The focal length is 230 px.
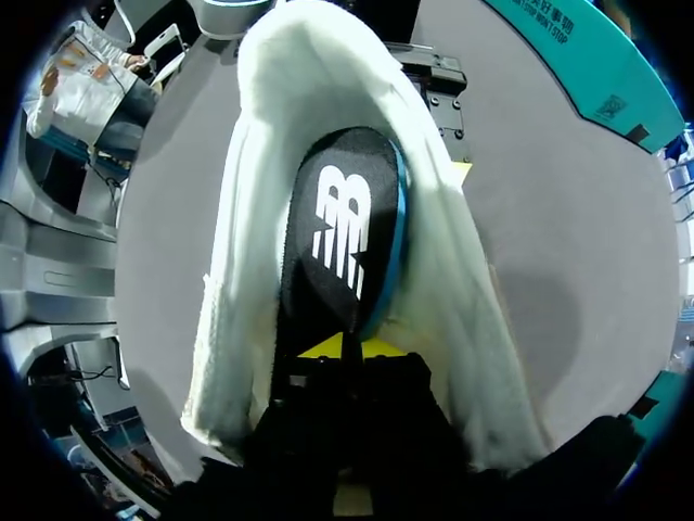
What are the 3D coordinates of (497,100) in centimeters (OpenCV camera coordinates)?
(13.2, -13.5, 14.1)

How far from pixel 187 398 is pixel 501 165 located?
0.35 meters

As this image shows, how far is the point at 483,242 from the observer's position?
0.430 feet

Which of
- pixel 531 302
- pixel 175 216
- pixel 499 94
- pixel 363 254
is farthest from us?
pixel 175 216

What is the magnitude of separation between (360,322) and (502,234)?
111 mm

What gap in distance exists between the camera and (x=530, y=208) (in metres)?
0.13

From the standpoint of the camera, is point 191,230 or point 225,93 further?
point 225,93

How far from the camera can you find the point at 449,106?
0.351 feet

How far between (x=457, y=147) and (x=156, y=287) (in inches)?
11.16

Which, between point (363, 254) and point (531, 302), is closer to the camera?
point (363, 254)

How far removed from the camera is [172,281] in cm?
17.1

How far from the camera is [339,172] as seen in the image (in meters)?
0.10

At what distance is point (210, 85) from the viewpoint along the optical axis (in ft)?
0.68

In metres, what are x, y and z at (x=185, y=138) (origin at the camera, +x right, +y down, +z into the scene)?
(-0.192, -0.133, 0.196)

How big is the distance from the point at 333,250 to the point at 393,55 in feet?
0.38

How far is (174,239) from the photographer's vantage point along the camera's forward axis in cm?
17.6

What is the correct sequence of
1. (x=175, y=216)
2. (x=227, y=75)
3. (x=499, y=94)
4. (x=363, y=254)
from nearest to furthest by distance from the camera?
(x=363, y=254) → (x=499, y=94) → (x=175, y=216) → (x=227, y=75)

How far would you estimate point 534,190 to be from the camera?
128 millimetres

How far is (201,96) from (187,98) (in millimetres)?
41

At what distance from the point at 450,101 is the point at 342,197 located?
0.301 ft

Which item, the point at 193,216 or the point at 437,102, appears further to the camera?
the point at 193,216

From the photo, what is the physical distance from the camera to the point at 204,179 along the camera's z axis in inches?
7.00

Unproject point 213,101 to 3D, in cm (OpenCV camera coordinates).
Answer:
(-16.4, -18.0, 19.7)
